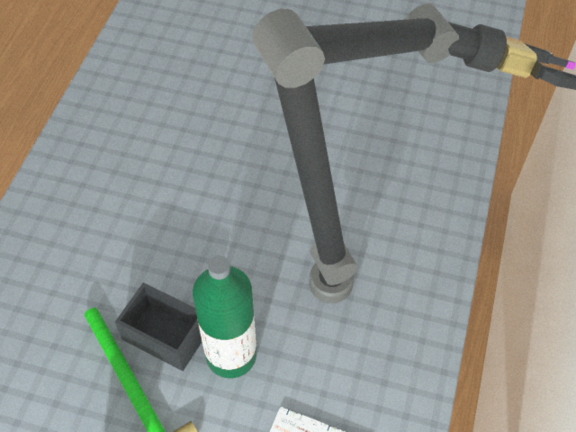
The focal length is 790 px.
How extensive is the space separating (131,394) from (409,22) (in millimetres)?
732

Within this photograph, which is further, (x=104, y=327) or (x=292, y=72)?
(x=104, y=327)

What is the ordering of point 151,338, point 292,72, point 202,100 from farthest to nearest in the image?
point 202,100 → point 151,338 → point 292,72

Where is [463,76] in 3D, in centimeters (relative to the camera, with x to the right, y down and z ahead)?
(38.3, -30.5, 172.5)

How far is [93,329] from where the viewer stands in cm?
137.0

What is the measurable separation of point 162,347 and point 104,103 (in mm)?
615

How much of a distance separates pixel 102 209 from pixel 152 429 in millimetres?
463

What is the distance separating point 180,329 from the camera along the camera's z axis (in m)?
1.388

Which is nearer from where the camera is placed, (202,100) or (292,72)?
(292,72)

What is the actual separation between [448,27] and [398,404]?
0.613m

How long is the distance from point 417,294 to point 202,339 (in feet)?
1.342

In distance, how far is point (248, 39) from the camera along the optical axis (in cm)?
178.4

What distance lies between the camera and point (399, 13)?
72.08 inches

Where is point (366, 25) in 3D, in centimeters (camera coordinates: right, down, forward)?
(10.0, -24.2, 100.7)

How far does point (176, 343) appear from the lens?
1.374m

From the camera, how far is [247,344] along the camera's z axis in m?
1.263

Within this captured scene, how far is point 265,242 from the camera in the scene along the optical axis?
1.490m

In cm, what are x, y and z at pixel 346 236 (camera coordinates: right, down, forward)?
(11.1, 3.8, 149.9)

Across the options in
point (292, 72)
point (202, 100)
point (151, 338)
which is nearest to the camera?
point (292, 72)

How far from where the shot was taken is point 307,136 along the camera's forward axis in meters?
1.004

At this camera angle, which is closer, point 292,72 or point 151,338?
point 292,72

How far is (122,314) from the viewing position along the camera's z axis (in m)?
1.329

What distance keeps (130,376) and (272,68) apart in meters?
0.664
